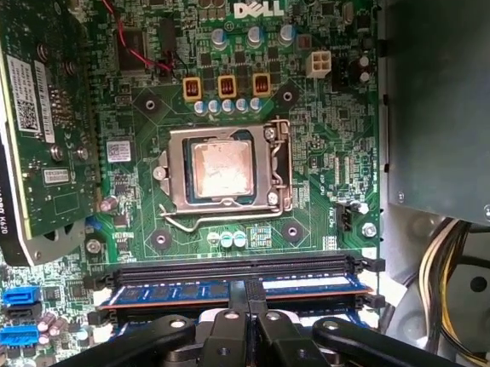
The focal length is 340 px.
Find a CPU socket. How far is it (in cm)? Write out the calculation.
Position in the image: (228, 172)
Endpoints: (159, 183), (292, 169)
Apparent size = sqrt((292 - 159)^2 + (183 - 169)^2) = 134 px
True size ≈ 7.3 cm
Distance from the camera = focal length * true size / apparent size = 340 * 7.3 / 134 = 18.5 cm
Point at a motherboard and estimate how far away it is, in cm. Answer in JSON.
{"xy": [194, 126], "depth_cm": 18.3}
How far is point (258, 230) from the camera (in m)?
0.19
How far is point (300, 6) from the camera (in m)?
0.18
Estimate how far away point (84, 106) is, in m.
0.17
